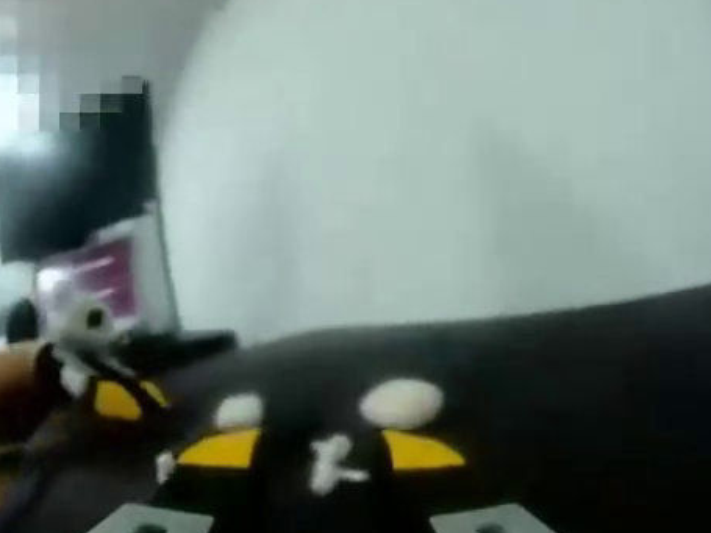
camera range to the oval case located at column 400, row 402:
0.22 m.
depth at the white earphone located at column 330, row 460:
0.18 m.
point-to-point distance the monitor located at column 80, row 241–the oval case located at column 400, row 402:
0.93 m.
